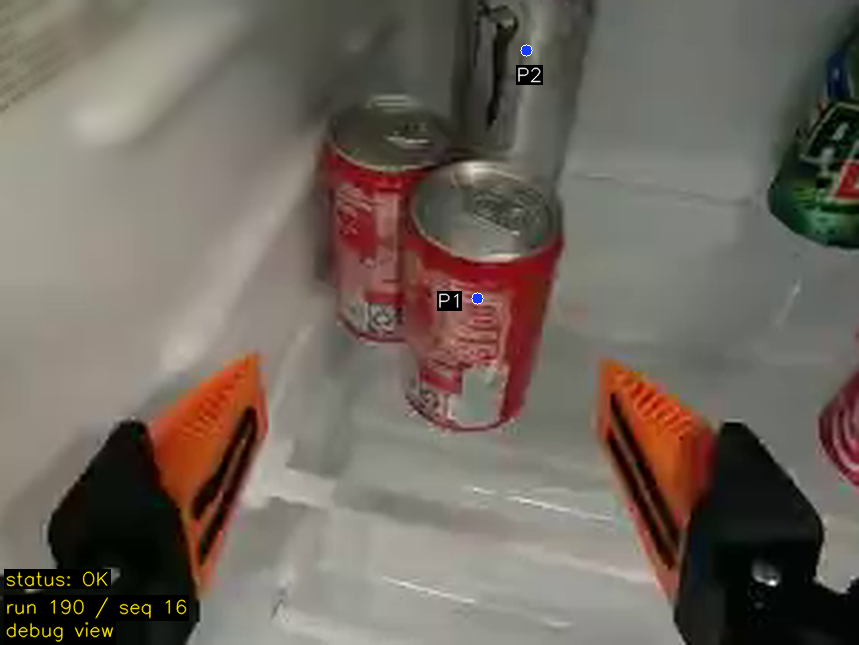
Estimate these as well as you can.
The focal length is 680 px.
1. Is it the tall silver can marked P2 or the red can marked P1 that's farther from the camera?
The tall silver can is more distant.
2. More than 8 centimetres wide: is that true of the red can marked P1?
no
